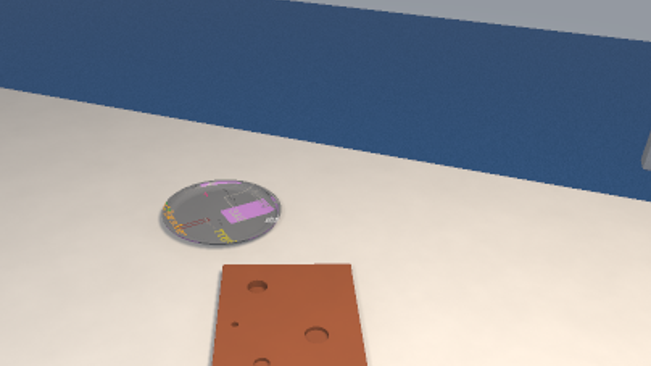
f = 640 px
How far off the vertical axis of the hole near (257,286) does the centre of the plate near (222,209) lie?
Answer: 6.1 inches
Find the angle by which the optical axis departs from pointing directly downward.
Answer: 60°
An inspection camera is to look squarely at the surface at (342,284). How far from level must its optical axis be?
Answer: 90°
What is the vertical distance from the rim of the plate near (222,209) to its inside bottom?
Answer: 0.3 inches
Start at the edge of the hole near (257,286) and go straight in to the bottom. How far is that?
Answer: 0.3 inches
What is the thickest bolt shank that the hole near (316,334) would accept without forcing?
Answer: 0.9 inches
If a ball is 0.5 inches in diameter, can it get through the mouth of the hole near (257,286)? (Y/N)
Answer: Y
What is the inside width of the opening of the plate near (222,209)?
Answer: 5.3 inches
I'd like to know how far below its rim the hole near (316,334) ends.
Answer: 0.2 inches
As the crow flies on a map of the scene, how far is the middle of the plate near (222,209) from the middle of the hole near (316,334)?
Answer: 9.5 inches
